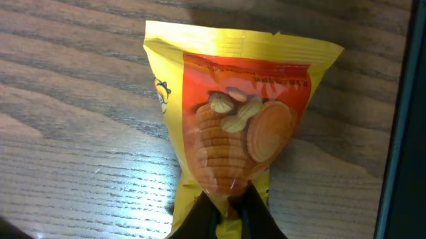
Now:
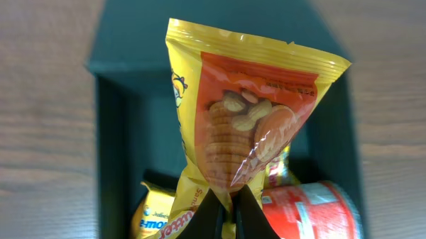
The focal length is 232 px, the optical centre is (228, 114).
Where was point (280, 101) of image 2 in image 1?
moved
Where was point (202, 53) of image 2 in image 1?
moved
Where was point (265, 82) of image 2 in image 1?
moved
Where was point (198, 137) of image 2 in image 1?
moved
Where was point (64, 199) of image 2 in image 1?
[285, 191]
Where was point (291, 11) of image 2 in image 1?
out of view
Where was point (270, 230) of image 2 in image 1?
on the gripper
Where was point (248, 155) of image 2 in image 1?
moved
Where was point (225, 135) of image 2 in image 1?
moved
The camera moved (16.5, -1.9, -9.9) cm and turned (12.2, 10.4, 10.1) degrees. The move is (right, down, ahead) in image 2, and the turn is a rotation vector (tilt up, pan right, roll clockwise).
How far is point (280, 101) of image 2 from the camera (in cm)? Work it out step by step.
In image 1: it moved, so can't triangulate
Depth ≈ 8.3 cm
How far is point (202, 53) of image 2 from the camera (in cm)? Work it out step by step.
In image 1: it moved, so can't triangulate
Depth ≈ 7.8 cm
